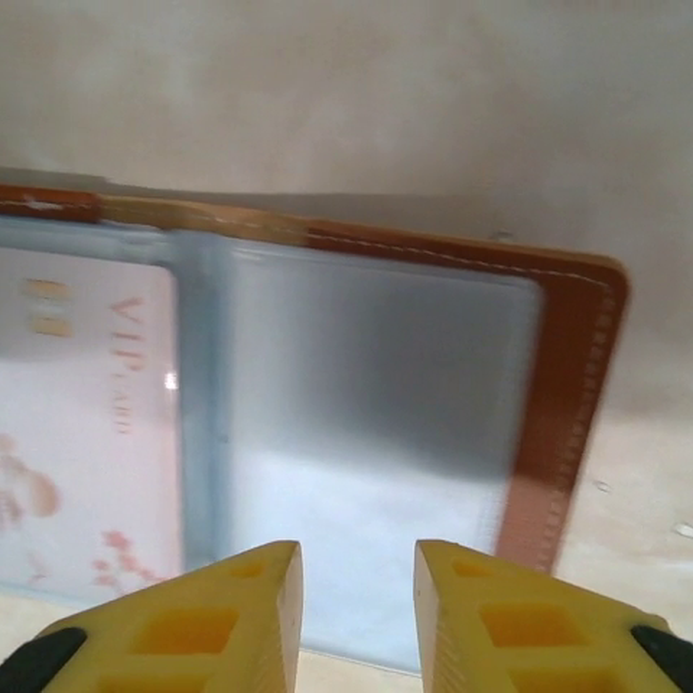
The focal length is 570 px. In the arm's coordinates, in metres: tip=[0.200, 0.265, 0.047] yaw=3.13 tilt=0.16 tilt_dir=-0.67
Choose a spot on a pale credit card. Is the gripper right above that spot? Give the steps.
Pale credit card: at (52, 347)
Where the gripper would land: (374, 474)
Error right in the image: about -0.066 m
Error up in the image: about 0.026 m
Image right, in the arm's axes = (cos(yaw), sin(yaw)) = (cos(3.13), sin(3.13)) = (-1.000, 0.012)
Image up, in the arm's axes = (-sin(yaw), cos(yaw)) = (-0.012, -1.000)
Move = error right * image right + error up * image up = -0.066 * (-1.000, 0.012) + 0.026 * (-0.012, -1.000) = (0.066, -0.027) m
New position = tip + move = (0.200, 0.265) + (0.066, -0.027) = (0.266, 0.238) m
Length of the move = sqrt(0.066^2 + (-0.027)^2) = 0.071 m
Lined up (within 0.02 m)? 0.071 >= 0.02, so no
